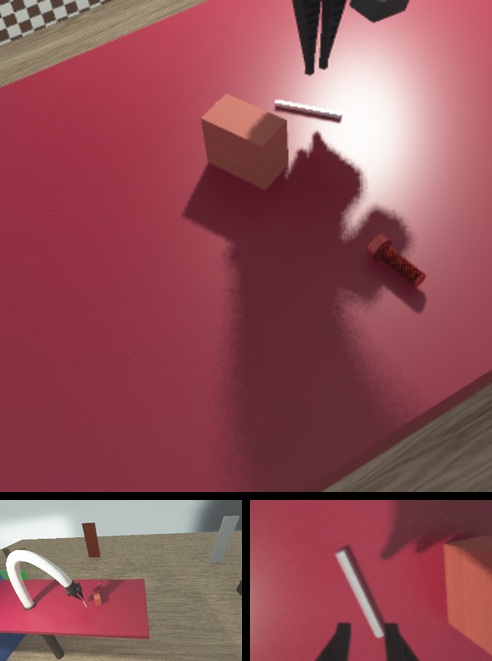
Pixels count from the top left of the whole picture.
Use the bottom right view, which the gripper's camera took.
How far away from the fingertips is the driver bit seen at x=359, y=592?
48 mm

